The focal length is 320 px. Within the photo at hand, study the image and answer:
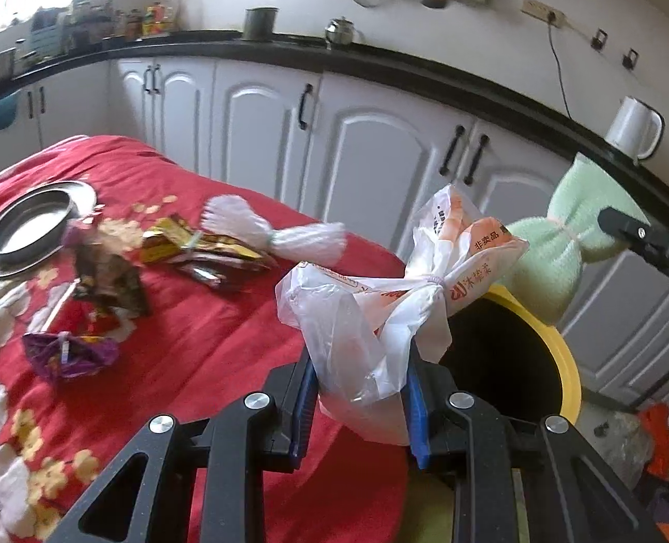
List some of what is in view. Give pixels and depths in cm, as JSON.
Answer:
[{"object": "plastic bag", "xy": [396, 294], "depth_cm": 12.5}]

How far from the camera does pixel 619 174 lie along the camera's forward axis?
0.46 metres

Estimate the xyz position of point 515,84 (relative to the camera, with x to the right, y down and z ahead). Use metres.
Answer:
(0.653, -0.691, 0.882)

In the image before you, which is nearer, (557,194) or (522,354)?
(557,194)

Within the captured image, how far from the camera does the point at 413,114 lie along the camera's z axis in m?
0.65

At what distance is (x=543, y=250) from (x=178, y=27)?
7.195ft

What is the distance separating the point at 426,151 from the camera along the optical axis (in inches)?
27.11

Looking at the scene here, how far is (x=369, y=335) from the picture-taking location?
0.09m

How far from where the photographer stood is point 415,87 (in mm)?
603

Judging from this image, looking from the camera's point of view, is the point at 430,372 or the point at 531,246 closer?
the point at 430,372

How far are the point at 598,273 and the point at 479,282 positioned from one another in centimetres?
74.3

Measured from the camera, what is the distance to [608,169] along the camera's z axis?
468 millimetres

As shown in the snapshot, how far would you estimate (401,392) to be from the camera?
0.301ft

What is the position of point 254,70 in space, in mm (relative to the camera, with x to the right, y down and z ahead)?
(-242, -577, 767)

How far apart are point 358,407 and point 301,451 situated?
0.092ft

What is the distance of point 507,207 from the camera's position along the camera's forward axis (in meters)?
0.66

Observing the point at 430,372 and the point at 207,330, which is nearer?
the point at 430,372

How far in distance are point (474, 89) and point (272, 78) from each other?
1.757ft
